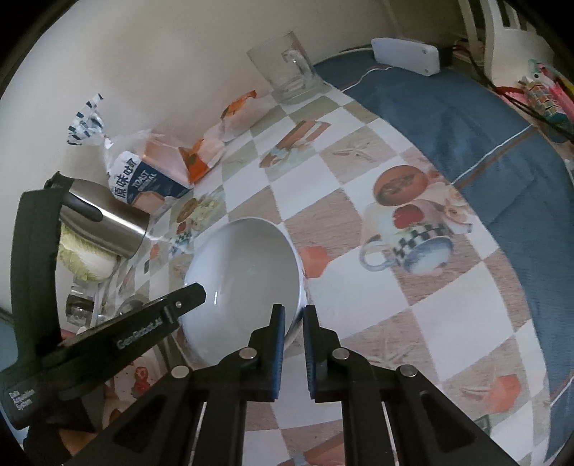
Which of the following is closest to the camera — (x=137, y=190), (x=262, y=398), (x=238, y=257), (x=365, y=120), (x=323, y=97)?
(x=262, y=398)

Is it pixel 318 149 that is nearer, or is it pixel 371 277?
pixel 371 277

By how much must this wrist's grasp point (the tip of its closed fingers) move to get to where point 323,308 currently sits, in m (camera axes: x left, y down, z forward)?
(-0.024, 0.007, 0.038)

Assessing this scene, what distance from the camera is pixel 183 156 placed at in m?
0.33

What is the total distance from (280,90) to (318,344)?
1.258ft

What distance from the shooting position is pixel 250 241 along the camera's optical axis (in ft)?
0.58

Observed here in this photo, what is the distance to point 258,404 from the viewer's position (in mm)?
161

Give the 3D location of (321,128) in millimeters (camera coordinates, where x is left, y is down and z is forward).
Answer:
(-38, -154, 242)

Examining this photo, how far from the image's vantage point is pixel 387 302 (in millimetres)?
144

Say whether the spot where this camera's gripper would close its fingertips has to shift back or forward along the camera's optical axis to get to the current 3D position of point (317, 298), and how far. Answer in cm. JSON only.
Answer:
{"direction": "forward", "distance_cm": 4.4}

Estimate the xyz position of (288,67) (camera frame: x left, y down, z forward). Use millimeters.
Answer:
(5, -300, 264)

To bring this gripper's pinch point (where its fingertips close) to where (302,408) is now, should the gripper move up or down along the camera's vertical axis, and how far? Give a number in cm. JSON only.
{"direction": "down", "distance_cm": 8.7}

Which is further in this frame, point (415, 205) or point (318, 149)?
point (318, 149)

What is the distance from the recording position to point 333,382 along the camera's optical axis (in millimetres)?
66

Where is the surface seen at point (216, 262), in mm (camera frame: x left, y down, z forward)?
(67, 9, 191)

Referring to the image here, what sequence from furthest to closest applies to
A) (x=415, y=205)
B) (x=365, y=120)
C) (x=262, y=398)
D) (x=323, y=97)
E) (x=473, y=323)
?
(x=323, y=97), (x=365, y=120), (x=415, y=205), (x=473, y=323), (x=262, y=398)

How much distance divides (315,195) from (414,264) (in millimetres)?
113

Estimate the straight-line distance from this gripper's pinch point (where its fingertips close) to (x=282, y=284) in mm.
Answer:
30

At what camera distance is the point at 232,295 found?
182 mm

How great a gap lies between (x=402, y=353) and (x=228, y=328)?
0.13m

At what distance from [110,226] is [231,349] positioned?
0.40m

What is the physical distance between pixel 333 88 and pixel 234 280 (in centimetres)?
31.0

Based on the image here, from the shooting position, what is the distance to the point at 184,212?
0.33 metres

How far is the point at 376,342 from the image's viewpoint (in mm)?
138

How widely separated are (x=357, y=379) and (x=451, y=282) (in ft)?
0.37

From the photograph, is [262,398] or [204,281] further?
[204,281]

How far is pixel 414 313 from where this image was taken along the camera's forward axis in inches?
5.17
